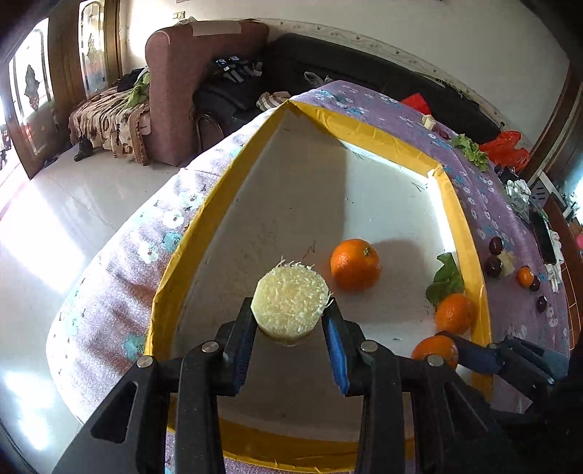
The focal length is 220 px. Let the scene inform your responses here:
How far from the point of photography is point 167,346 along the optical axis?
0.10m

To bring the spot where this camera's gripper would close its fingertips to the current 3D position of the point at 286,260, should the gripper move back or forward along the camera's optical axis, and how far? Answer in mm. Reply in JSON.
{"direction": "forward", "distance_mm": 34}

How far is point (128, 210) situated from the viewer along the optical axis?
105.1 cm

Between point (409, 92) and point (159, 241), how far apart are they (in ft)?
5.19

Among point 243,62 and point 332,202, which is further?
point 243,62

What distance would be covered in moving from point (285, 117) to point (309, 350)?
0.25 metres

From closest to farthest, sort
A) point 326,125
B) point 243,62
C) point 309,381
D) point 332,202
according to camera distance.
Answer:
point 309,381, point 332,202, point 326,125, point 243,62

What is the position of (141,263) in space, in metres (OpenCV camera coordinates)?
(-0.107, 0.013, 0.136)

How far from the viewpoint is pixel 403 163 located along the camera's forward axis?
0.27 meters

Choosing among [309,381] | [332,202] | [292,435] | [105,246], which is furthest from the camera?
[332,202]

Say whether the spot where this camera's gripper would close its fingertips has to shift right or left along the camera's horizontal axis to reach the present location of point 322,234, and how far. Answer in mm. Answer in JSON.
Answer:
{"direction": "right", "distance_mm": 27}

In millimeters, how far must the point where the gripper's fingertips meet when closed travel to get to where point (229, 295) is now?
41

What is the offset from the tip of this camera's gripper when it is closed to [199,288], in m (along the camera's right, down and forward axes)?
(-0.059, -0.007, 0.005)

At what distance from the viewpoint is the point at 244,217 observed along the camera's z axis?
175 millimetres

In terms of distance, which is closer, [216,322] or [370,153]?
[216,322]

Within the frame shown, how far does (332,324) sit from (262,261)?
80 mm

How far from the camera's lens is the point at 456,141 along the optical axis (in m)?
0.43

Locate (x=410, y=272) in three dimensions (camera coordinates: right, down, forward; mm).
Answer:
(108, 25, 181)

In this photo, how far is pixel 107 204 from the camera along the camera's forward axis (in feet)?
3.43

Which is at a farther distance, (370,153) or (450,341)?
(370,153)

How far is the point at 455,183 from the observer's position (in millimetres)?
312

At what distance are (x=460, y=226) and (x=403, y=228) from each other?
69 millimetres

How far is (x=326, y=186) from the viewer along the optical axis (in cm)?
21.9

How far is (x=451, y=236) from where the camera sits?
8.07 inches

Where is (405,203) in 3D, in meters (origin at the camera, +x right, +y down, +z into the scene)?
(0.136, -0.050, 0.237)

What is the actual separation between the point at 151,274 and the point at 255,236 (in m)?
0.08

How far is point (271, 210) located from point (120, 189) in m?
1.47
